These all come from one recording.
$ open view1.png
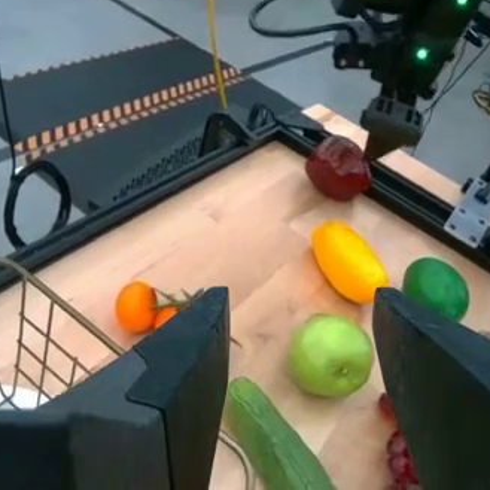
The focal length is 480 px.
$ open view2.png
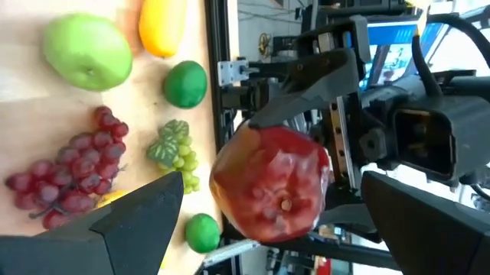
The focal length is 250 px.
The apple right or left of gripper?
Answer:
left
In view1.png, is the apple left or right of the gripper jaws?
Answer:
right
